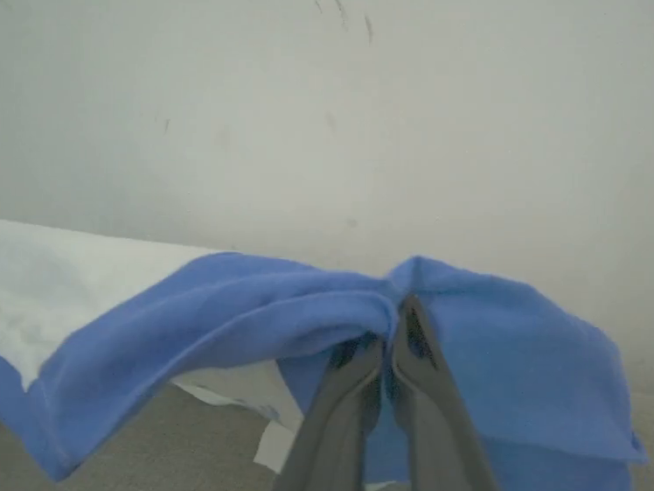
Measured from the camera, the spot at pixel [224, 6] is 307 mm away.
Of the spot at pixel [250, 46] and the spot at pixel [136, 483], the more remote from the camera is the spot at pixel [250, 46].
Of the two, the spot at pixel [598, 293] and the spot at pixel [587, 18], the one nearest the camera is the spot at pixel [587, 18].
